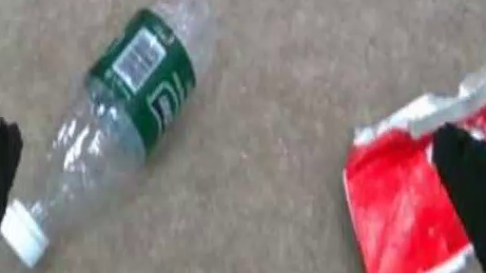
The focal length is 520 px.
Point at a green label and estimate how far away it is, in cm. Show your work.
Location: (147, 70)
Edge pixels: (119, 100), (185, 50)
Apparent span = √((185 - 119)² + (100 - 50)²) = 83 px
Physical span ≈ 5.2 cm
Depth = focal length × physical span / apparent span = 520 × 5.2 / 83 = 32.6 cm
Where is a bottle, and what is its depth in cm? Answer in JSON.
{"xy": [130, 98], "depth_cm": 32.5}
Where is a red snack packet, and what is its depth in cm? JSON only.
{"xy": [410, 235], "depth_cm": 32.3}
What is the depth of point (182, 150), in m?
0.376
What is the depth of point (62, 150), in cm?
32.5
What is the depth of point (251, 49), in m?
0.416
